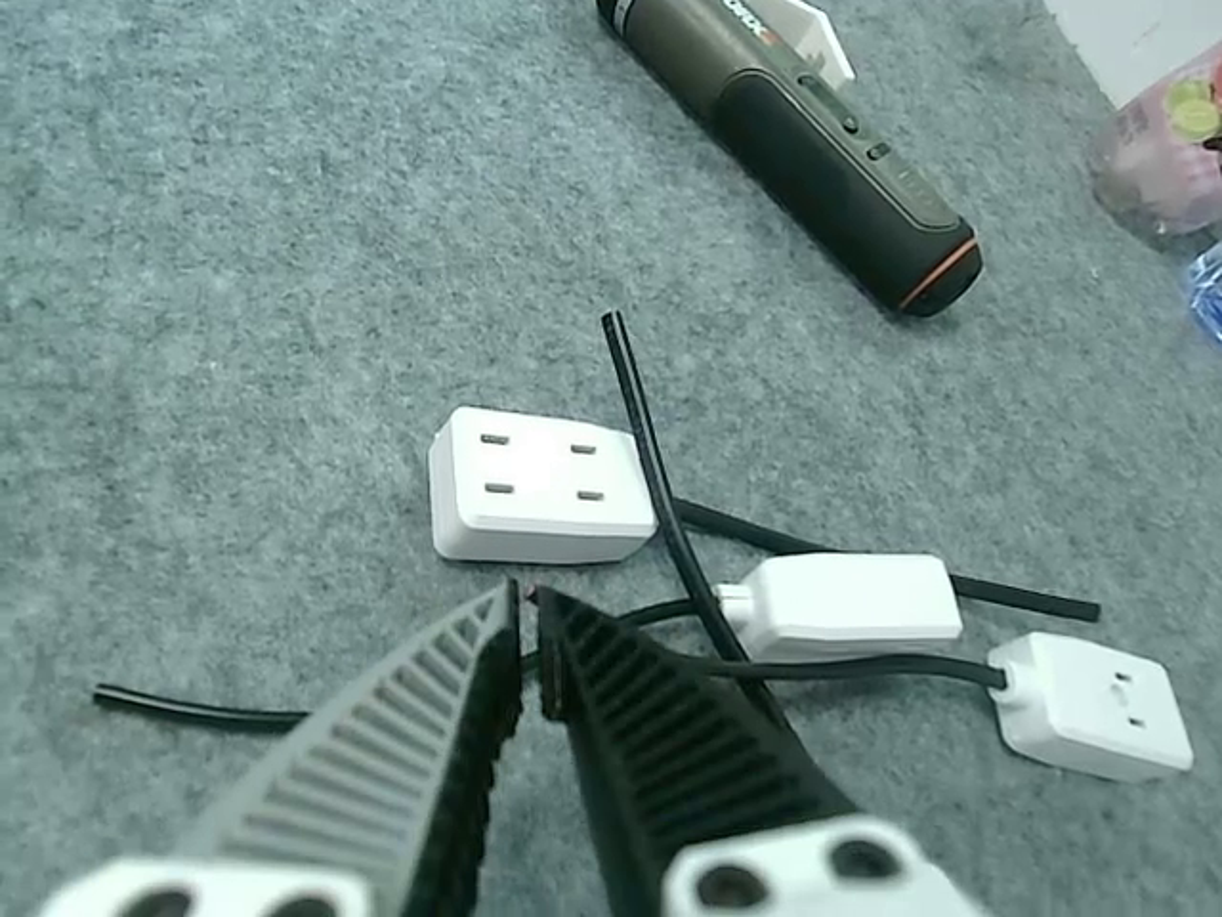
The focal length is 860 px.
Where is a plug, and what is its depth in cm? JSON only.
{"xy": [1089, 707], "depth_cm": 21.0}
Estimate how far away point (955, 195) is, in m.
0.35
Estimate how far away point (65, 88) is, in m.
0.21
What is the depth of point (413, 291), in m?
0.22
